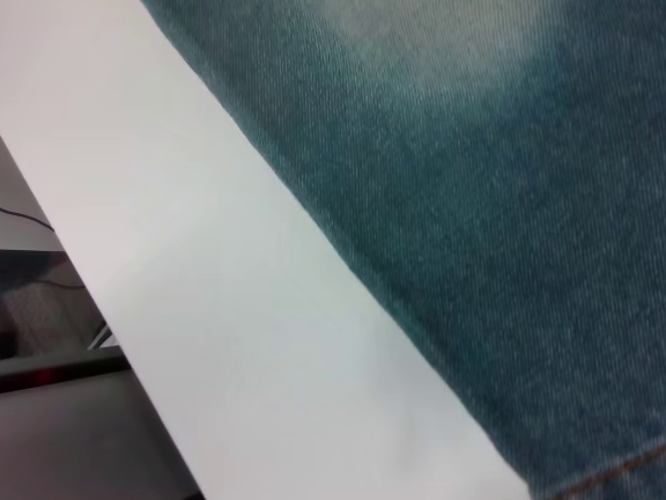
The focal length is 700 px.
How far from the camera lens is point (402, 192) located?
218 millimetres

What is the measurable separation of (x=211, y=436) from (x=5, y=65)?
18.0 cm

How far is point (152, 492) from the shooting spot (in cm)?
57.2

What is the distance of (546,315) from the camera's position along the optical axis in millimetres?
198

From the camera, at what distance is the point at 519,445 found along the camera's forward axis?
0.201 meters

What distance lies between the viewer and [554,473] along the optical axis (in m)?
0.196

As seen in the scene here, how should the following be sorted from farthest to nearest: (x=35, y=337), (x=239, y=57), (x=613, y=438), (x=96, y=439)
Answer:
(x=35, y=337) > (x=96, y=439) > (x=239, y=57) > (x=613, y=438)

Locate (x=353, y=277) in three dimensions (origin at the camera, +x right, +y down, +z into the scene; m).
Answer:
(0.007, 0.009, 0.230)

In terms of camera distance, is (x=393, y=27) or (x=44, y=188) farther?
(x=44, y=188)

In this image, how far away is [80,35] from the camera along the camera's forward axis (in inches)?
11.18

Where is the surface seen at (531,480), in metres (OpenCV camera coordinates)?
(0.056, 0.066, 0.199)

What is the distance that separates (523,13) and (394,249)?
0.259 feet

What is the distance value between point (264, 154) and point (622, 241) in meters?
0.119

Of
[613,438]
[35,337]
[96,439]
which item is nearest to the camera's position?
[613,438]

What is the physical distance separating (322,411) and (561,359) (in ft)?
0.266

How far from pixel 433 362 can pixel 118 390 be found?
480mm

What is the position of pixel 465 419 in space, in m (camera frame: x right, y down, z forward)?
(0.040, 0.052, 0.212)

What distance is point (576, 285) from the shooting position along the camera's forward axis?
0.194 metres

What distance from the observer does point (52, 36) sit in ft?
0.954

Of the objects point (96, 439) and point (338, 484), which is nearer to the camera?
point (338, 484)

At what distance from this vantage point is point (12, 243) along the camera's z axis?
2.201 feet

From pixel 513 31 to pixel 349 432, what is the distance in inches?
5.29

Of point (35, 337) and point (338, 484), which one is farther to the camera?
point (35, 337)
